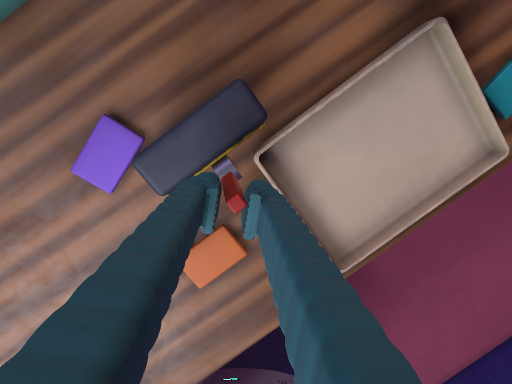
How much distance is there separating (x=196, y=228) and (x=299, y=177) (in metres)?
0.274

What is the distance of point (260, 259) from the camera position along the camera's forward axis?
524 millimetres

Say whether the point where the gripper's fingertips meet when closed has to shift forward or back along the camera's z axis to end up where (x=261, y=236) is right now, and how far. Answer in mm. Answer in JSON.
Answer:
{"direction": "back", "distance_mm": 57}

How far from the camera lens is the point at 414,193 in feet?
1.691

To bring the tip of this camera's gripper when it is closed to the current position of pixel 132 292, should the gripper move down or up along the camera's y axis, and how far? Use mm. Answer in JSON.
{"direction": "down", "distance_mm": 19}

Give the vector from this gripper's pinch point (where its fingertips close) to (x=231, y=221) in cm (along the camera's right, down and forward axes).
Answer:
(-1.4, 3.2, 20.2)

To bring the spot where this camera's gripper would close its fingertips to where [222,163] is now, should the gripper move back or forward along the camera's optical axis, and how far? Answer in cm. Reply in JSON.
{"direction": "forward", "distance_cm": 6.5}

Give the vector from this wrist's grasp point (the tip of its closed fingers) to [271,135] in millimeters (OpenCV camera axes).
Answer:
(43, -90, 179)

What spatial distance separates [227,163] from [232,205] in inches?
4.31

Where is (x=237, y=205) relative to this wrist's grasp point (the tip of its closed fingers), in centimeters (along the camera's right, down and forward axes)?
(0.7, 0.0, -3.6)

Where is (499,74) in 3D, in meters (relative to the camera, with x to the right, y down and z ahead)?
(0.344, -0.166, 0.488)

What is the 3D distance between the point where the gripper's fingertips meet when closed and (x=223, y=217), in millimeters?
203

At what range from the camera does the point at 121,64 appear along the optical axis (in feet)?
1.436

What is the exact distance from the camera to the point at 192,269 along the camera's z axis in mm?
502

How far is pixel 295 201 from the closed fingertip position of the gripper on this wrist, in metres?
0.210

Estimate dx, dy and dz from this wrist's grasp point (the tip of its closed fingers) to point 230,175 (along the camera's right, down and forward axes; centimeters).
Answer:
(-0.2, -2.6, 2.0)

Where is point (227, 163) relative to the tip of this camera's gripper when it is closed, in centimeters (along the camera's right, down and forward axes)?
(-0.9, -4.1, 6.4)

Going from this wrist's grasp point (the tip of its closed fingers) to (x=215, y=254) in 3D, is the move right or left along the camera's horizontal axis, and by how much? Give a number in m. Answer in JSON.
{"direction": "left", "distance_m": 0.037}

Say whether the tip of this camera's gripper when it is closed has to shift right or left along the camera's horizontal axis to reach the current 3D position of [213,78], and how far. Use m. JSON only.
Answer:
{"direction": "left", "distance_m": 0.035}
